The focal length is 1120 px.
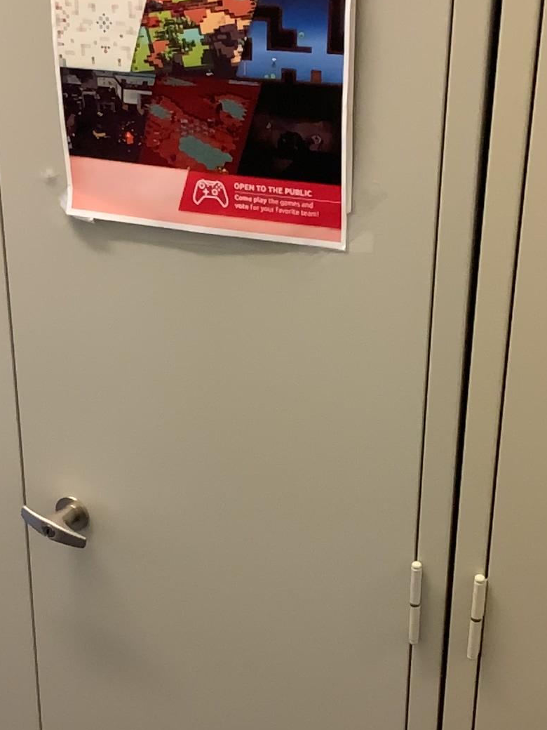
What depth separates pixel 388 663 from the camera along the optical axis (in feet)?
3.76

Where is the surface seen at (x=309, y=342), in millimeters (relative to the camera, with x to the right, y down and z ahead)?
(34, -21, 1064)

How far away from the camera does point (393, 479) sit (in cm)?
107

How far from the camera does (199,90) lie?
102 cm

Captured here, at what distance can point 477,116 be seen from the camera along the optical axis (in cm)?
92

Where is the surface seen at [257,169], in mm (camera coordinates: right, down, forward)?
(-15, -178, 1021)

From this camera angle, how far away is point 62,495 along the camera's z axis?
125 centimetres

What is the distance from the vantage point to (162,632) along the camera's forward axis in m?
1.26

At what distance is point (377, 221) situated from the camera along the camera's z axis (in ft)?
3.26

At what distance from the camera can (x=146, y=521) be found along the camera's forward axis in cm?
122

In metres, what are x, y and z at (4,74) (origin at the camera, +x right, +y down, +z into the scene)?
(-0.27, -0.29, 1.11)

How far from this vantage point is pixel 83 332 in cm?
117

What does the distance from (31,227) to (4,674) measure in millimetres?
587
